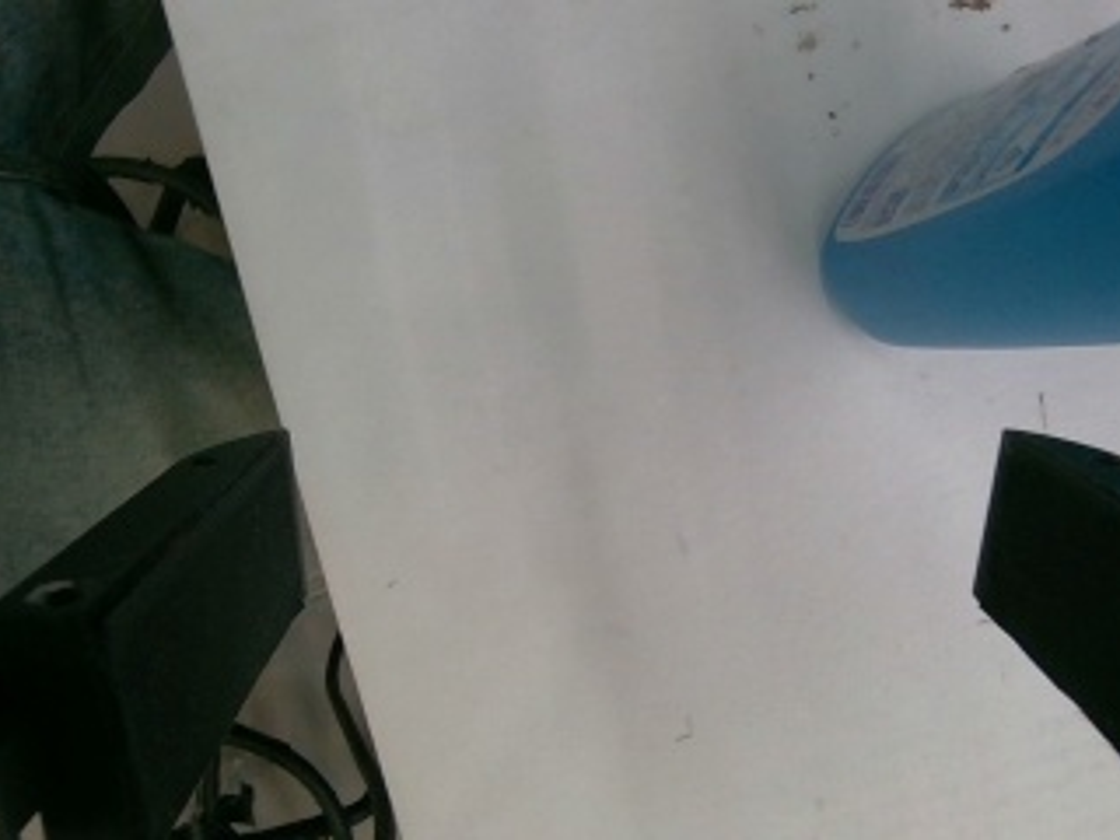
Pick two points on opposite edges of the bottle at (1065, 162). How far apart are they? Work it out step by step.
Actual size ≈ 6.1 cm
Edges: (1065, 50), (1065, 344)
Size in pixels = 344 - 50 = 294 px
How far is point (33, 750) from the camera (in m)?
0.060
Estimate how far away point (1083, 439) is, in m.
0.249
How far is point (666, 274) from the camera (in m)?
0.236
